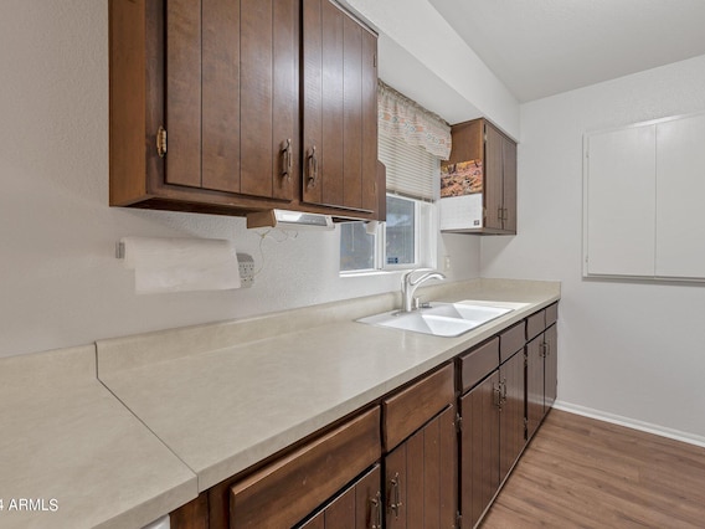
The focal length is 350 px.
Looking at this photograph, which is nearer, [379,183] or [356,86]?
[356,86]

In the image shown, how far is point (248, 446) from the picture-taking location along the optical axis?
63 cm

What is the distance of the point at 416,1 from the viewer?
63.7 inches

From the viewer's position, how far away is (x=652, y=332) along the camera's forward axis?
2.30m

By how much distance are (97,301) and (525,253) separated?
2818 mm

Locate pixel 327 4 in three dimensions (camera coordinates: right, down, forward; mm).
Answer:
(-84, -885, 1202)

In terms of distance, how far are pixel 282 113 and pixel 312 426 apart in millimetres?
861

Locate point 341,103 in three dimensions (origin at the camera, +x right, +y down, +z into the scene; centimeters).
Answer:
(-3, -57, 125)

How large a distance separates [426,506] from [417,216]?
1.78 metres

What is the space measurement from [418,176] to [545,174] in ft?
3.73

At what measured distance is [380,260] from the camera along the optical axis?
2.11m

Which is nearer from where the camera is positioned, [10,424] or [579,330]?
[10,424]

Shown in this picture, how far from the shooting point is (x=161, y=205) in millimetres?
1026

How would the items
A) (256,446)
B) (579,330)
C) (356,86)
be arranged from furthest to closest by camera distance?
1. (579,330)
2. (356,86)
3. (256,446)

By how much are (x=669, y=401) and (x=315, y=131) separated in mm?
2818

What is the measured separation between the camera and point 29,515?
0.47 m

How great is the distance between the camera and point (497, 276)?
3.00m

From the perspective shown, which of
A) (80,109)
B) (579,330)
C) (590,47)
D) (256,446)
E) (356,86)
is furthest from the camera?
(579,330)

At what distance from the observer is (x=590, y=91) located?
2516mm

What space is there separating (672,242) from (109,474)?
9.70 ft

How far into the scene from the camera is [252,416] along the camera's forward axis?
2.43 feet

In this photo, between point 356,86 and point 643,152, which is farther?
point 643,152

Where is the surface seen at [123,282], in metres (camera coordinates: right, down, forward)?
(-0.66, 0.05, 1.04)
